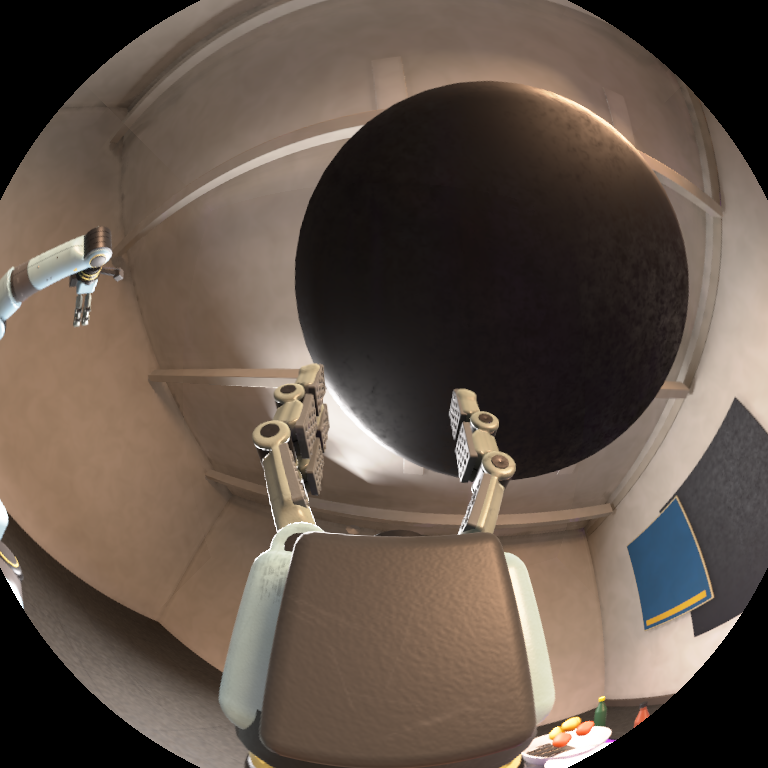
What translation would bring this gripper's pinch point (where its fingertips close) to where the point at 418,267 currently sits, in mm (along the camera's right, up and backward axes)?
(109, 390, -623)

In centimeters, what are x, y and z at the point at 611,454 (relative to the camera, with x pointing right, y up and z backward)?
(294.8, -91.3, -230.7)

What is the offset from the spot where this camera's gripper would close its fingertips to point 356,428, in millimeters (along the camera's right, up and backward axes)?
(-305, -476, -2628)

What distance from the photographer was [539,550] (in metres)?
3.154

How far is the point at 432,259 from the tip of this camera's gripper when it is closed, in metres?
0.743

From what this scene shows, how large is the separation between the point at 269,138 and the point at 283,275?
4.424ft

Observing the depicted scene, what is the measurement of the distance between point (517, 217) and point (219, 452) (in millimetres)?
4967

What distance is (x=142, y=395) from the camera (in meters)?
2.726

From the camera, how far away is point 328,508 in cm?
335.6

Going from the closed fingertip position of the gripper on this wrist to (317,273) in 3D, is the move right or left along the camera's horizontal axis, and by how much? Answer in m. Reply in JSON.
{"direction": "left", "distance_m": 0.240}

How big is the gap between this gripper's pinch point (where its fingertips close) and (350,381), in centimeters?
91.7

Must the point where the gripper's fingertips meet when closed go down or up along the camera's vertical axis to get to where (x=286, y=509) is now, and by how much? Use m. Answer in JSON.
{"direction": "down", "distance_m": 0.023}

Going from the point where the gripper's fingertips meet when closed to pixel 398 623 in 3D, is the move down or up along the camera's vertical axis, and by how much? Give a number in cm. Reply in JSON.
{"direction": "down", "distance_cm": 1.6}

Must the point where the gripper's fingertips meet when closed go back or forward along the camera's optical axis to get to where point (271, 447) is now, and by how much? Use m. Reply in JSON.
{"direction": "back", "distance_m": 0.064}

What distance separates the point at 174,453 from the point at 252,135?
469.8 centimetres

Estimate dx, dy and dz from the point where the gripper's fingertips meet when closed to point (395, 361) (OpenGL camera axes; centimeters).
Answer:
(4.0, 9.7, -81.9)

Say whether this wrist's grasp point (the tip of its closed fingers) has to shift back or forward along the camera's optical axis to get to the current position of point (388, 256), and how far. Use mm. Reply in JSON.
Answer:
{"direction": "forward", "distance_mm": 621}

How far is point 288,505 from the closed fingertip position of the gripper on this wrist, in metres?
0.090

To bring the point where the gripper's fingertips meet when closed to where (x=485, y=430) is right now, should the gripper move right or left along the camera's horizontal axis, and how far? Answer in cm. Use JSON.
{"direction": "right", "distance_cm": 4.5}

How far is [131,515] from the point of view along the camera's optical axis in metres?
2.191
